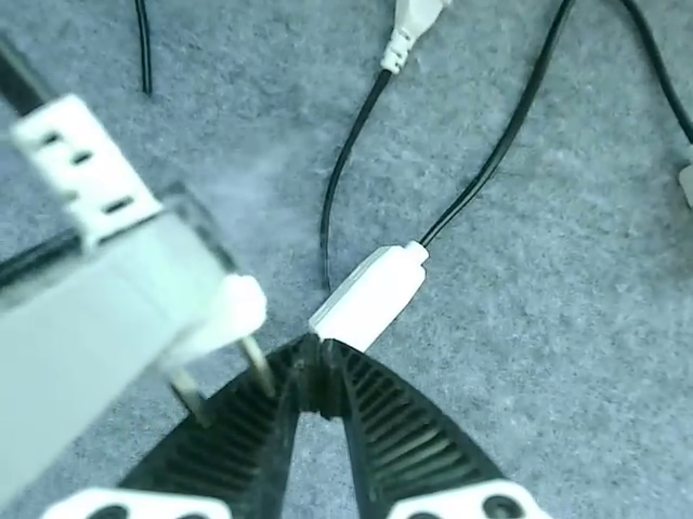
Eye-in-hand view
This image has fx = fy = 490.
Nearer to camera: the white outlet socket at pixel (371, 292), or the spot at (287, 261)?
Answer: the white outlet socket at pixel (371, 292)
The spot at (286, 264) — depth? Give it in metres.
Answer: about 0.217 metres
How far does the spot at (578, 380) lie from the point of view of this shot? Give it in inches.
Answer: about 8.7 inches
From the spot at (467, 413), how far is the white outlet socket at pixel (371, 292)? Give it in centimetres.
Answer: about 8.1 centimetres
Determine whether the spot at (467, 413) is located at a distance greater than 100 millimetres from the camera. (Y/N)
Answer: Y
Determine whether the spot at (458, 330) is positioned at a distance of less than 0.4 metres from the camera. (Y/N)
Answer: Y
